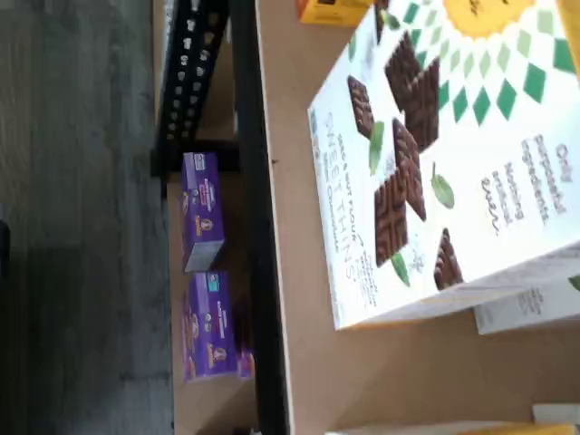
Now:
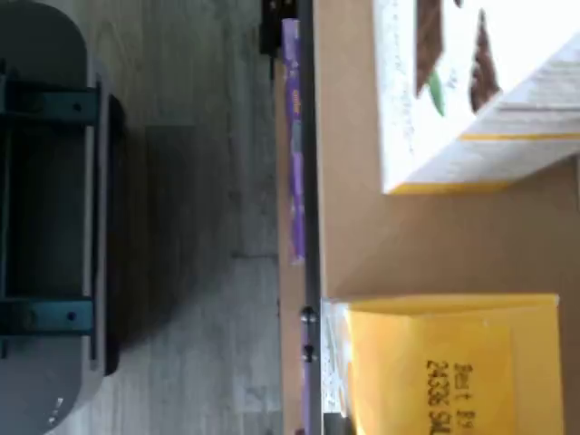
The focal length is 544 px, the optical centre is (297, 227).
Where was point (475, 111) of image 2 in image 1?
[439, 288]
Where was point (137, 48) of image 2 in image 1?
[22, 169]
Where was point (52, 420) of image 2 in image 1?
out of view
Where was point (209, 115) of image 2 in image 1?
[98, 235]
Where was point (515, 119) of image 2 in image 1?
[462, 292]
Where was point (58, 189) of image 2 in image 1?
out of view
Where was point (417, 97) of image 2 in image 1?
[378, 266]
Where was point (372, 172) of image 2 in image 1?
[326, 313]
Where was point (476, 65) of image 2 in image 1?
[439, 260]
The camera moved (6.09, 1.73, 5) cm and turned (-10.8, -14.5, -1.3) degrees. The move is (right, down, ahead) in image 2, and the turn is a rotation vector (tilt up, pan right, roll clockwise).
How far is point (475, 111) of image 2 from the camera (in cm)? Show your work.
In image 1: (439, 288)
Lens distortion: small
Without the rotation = (439, 288) rotated by (10.8, 14.5, 1.3) degrees = (599, 191)
Shift in x = 599 − 475 = 124 px
Pixels from centre = 599 − 297 = 302 px
Depth = (focal length × move right − pixels from centre × move ahead) ÷ shift = (544 × 6.09 − 302 × 5) ÷ 124 = (3312.96 − 1510) ÷ 124 = 1802.96 ÷ 124 = 14.5 cm
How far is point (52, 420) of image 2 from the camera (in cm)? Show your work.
In image 1: out of view, so can't triangulate
Depth by eye ≈ 60.6 cm
